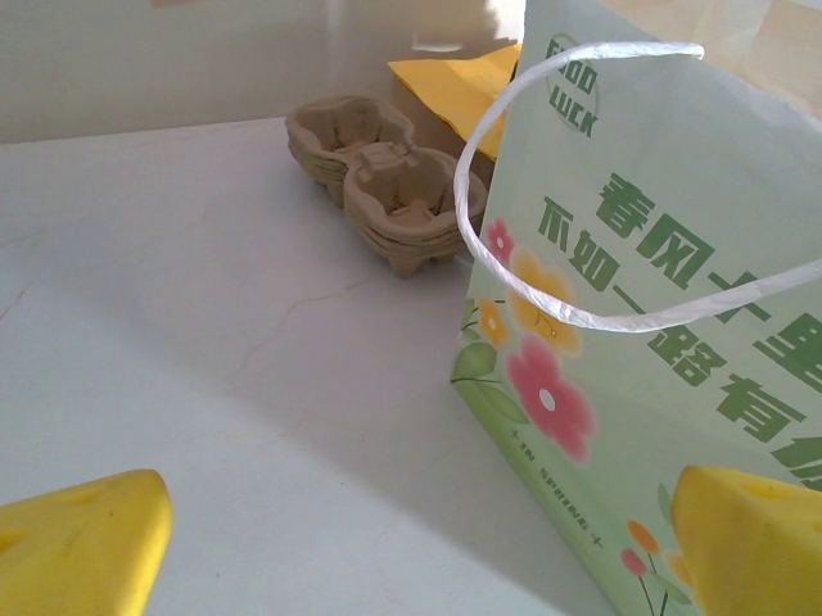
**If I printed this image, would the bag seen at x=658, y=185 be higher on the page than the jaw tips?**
yes

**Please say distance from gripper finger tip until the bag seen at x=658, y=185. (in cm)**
11.7cm

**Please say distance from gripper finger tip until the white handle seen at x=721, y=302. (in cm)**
8.1cm

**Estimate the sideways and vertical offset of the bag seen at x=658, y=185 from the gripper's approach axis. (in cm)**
7.2cm to the right; 4.0cm up

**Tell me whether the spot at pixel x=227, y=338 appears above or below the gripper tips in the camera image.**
above

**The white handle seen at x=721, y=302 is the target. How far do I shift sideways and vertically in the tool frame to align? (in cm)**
6.9cm to the right; 2.3cm up

